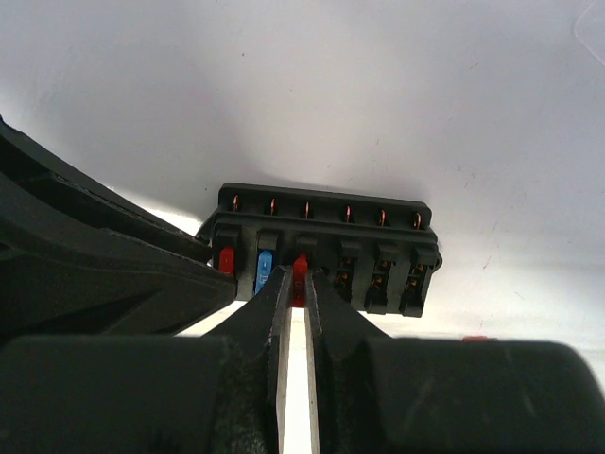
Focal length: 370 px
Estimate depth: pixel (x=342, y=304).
101 mm from the camera.

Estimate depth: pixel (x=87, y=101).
142 mm from the camera.

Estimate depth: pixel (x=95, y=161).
152 mm from the camera.

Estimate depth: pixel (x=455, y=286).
182 mm from the camera.

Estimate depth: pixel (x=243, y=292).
150 mm from the camera.

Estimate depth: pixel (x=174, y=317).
113 mm from the camera.

